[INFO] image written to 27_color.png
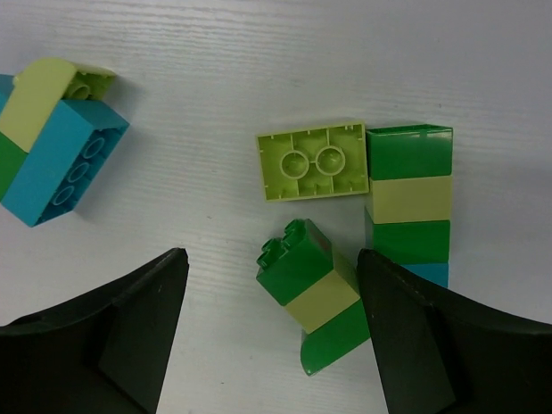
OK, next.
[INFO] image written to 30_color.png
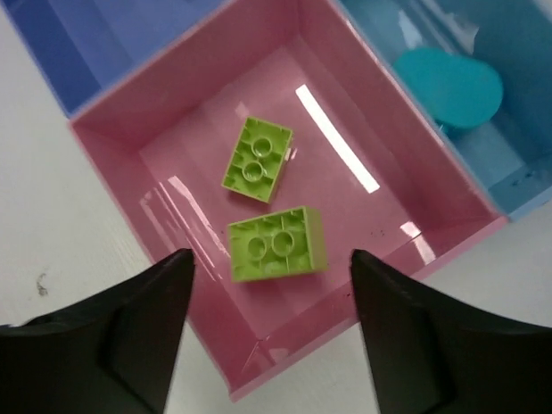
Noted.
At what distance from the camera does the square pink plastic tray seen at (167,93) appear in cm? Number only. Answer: 21
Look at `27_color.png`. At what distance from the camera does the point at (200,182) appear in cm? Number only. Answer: 19
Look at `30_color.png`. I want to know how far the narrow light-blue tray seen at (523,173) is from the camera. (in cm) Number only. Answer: 20
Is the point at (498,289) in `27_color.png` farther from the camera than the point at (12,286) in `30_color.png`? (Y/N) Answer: N
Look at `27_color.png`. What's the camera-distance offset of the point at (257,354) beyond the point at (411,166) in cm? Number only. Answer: 7
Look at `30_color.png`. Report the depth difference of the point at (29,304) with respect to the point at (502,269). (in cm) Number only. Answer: 4
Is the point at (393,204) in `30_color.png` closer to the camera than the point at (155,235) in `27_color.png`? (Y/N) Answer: N
